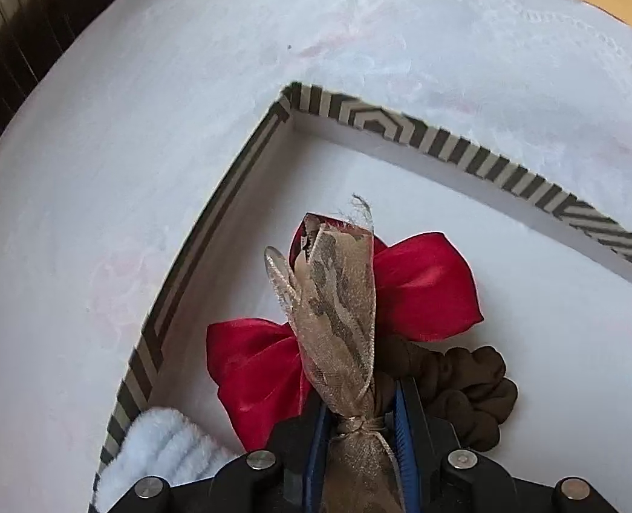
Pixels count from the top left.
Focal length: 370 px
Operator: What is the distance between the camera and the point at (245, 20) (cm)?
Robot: Around 21.6 cm
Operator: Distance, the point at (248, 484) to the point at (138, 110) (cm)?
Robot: Around 20.8 cm
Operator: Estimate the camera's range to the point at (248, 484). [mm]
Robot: Around 65 mm
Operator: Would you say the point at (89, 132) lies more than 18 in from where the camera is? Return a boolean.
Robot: False
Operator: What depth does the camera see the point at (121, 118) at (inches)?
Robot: Around 7.5 in
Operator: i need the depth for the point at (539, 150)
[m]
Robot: Around 0.201 m
